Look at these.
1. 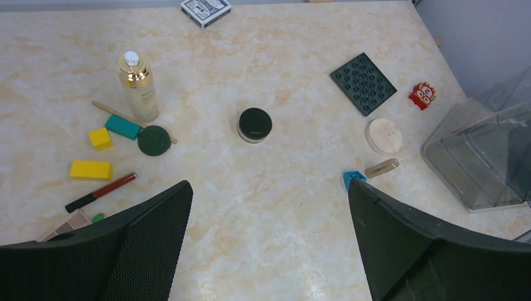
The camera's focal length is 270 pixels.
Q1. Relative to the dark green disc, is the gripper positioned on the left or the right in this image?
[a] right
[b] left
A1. [a]

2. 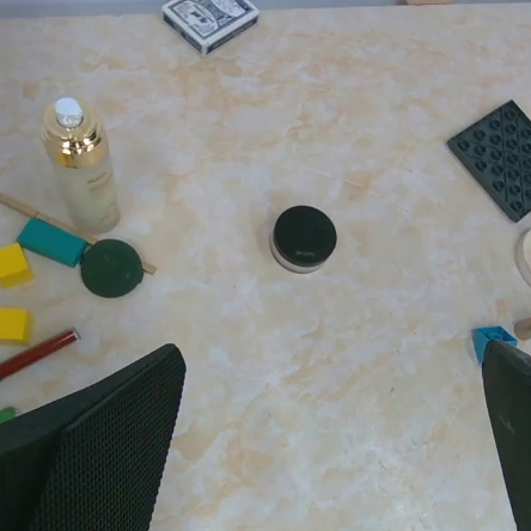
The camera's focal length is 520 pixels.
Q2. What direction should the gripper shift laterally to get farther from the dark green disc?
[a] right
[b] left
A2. [a]

